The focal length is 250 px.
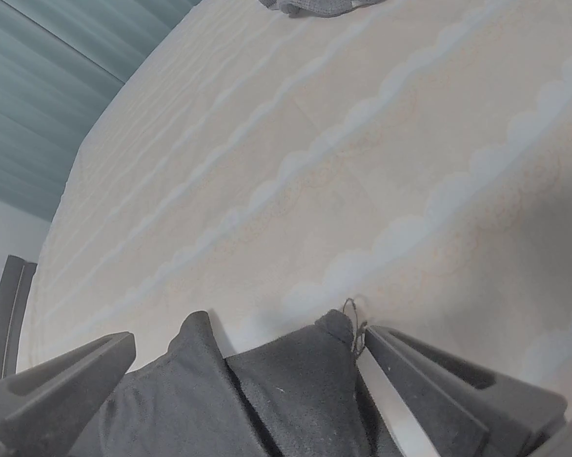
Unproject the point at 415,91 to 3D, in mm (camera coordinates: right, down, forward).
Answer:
(80, -78, 132)

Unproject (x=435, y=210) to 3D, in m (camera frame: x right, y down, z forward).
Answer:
(0.069, -0.007, 0.110)

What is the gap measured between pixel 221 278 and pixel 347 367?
95 mm

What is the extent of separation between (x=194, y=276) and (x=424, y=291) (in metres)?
0.15

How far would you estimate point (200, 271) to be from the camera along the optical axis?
0.575ft

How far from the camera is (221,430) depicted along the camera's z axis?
0.12 metres

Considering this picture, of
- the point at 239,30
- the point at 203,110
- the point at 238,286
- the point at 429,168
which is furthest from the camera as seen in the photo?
the point at 239,30

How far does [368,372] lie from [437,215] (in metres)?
0.07

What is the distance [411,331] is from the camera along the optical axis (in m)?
0.10

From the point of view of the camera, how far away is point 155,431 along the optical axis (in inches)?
5.23

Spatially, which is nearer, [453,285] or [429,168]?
[453,285]

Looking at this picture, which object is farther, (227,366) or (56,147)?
(56,147)

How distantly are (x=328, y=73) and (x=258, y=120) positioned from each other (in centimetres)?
6.8

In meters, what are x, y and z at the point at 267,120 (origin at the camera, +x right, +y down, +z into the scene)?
(-0.014, -0.088, 0.195)

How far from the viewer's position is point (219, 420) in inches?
4.74

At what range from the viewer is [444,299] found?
0.317 ft

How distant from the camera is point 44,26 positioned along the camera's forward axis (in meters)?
0.69

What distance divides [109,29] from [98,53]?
6.17 inches

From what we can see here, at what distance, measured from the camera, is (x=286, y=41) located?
0.745ft

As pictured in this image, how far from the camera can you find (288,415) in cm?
10.0

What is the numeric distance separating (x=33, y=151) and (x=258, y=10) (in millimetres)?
2068

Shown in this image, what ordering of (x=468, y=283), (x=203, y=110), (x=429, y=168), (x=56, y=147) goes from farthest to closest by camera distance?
(x=56, y=147) > (x=203, y=110) > (x=429, y=168) > (x=468, y=283)

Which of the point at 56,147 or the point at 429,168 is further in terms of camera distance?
the point at 56,147
